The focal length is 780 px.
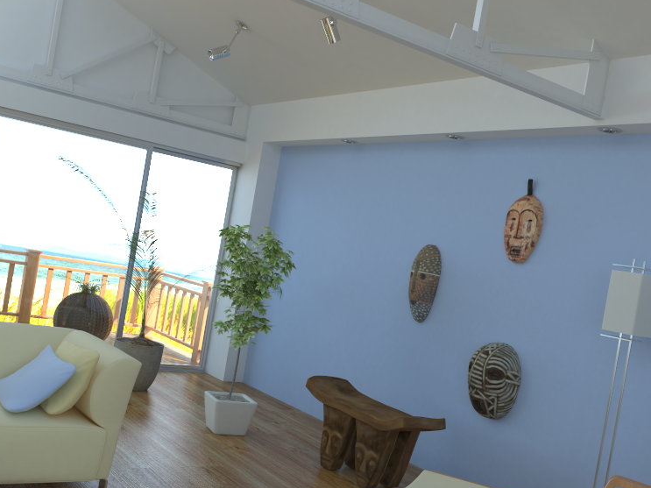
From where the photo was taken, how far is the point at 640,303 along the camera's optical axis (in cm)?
370

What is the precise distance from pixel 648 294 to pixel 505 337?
1.09m

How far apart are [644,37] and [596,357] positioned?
1.65m

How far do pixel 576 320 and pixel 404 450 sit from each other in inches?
48.0

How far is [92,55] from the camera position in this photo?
657cm

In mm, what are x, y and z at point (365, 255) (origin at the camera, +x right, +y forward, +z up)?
(307, 5909, -88)

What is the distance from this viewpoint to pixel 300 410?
6.30 metres

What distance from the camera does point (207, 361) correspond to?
735cm

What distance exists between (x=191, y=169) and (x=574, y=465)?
440cm

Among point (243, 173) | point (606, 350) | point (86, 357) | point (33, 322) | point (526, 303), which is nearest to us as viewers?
point (86, 357)

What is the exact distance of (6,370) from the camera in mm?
3945

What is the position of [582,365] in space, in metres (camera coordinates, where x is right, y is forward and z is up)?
(1.40, 4.18, -0.66)

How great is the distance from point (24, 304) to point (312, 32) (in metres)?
3.21

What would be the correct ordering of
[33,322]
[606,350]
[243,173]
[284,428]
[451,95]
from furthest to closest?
1. [243,173]
2. [33,322]
3. [284,428]
4. [451,95]
5. [606,350]

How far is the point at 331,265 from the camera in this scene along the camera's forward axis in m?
6.26

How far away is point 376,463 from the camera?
4329 mm

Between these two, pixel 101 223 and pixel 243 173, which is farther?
pixel 243 173

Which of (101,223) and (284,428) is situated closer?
(284,428)

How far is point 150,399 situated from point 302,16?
2984 mm

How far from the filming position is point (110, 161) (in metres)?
6.69

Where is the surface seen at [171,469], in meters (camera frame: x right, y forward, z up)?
(-0.84, 4.19, -1.22)

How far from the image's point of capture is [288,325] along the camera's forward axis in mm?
6651

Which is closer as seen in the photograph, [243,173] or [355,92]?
[355,92]
